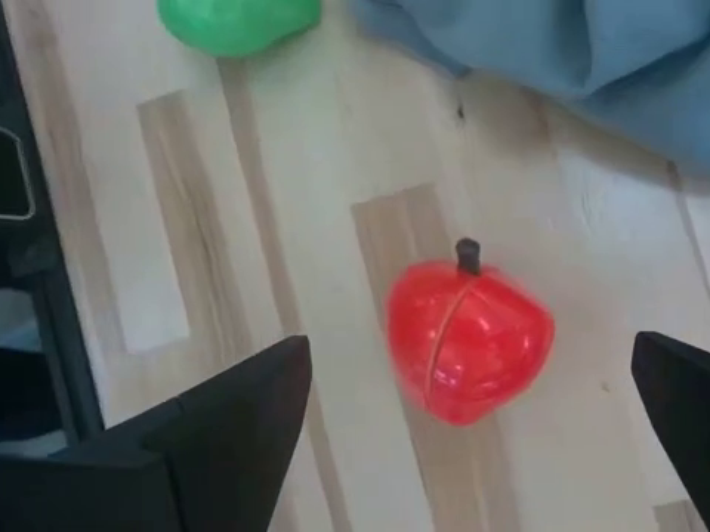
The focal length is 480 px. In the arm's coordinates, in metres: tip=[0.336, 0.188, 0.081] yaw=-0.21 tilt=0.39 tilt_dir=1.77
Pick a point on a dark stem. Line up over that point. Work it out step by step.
Dark stem: at (468, 256)
Where the gripper would land: (482, 327)
Error right in the image ≈ -0.005 m
Error up in the image ≈ 0.022 m
Image right, in the arm's axes = (cos(yaw), sin(yaw)) = (cos(-0.21), sin(-0.21)) = (0.978, -0.208)
Image up, in the arm's axes = (-sin(yaw), cos(yaw)) = (0.208, 0.978)
Move = error right × image right + error up × image up = -0.005 × (0.978, -0.208) + 0.022 × (0.208, 0.978) = (0.000, 0.023) m
Goal = tip + move = (0.336, 0.188) + (0.000, 0.023) = (0.336, 0.211) m
Length of the move = √(0.000² + 0.023²) = 0.023 m
Lined up to begin with (within 0.02 m)? 0.023 ≥ 0.02, so no
